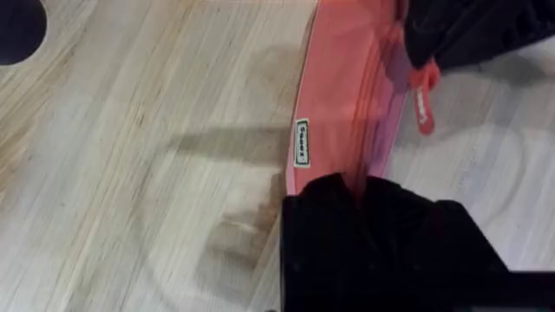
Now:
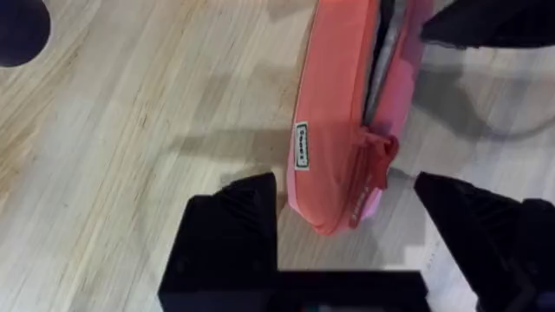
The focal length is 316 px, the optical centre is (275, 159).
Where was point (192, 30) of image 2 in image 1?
[189, 29]
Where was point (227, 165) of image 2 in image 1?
[225, 163]
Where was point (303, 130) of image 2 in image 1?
[303, 127]
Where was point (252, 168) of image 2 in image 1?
[250, 166]
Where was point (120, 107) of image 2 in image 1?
[117, 105]
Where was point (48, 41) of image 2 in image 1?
[44, 39]
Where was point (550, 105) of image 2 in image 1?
[548, 103]
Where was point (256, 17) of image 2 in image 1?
[253, 16]
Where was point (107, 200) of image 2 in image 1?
[104, 199]
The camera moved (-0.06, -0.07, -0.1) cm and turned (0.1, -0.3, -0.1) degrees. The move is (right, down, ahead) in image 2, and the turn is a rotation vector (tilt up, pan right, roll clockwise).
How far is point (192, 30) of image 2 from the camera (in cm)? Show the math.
Match in image 1: (189, 29)
Lens distortion: small
Corrected for the turn = (189, 29) rotated by (-0.1, 0.3, 0.1) degrees = (191, 30)
Disparity in x = 191 - 192 = -1 px, too small to triangulate
Depth by eye ≈ 28.7 cm
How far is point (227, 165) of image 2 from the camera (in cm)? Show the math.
Match in image 1: (225, 163)
Lens distortion: small
Corrected for the turn = (225, 163) rotated by (-0.1, 0.3, 0.1) degrees = (227, 163)
Disparity in y = 163 - 165 = -2 px, too small to triangulate
Depth by eye ≈ 28.2 cm
